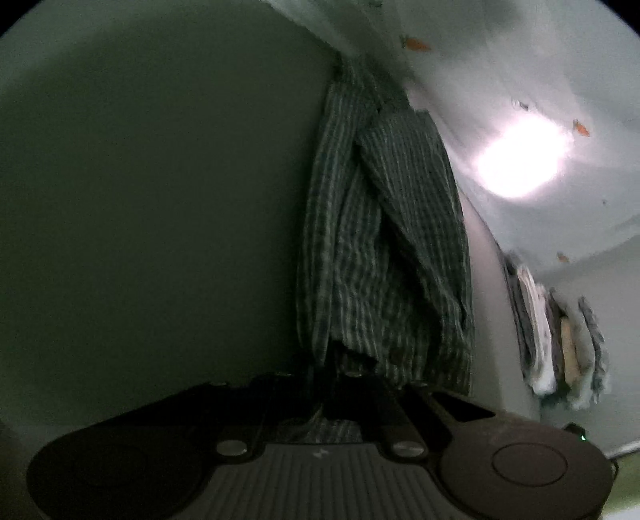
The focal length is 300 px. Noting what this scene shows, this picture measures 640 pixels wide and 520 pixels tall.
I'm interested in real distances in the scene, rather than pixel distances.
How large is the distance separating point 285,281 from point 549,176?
819 millimetres

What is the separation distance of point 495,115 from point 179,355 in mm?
754

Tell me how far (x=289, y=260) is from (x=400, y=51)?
1.926 ft

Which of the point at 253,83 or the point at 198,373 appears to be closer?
the point at 198,373

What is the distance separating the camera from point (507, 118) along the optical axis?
528 mm

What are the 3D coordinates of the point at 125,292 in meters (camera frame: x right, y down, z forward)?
(-0.087, 0.006, 0.116)

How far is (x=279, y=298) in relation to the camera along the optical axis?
17.5cm

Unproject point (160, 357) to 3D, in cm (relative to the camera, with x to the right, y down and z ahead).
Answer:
(-7.0, 3.4, 11.7)

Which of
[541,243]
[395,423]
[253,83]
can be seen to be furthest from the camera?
[541,243]

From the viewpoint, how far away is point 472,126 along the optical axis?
575 mm

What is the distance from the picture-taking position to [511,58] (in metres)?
0.411

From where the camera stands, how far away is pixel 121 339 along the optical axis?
4.23 inches

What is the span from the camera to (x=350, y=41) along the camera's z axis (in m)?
0.479

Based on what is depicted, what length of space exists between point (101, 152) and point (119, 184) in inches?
1.01

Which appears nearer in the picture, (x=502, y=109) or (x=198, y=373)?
(x=198, y=373)

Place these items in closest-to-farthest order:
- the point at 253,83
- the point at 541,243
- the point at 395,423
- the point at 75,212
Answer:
the point at 395,423
the point at 75,212
the point at 253,83
the point at 541,243

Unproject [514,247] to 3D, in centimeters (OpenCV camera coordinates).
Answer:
(63.3, -10.6, 81.7)

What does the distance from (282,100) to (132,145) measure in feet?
0.569

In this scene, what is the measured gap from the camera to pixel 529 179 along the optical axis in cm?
63.0

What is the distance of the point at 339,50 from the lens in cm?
48.2

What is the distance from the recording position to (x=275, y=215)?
197 millimetres

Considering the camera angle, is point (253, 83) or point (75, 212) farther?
point (253, 83)

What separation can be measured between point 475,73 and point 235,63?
1.776 feet
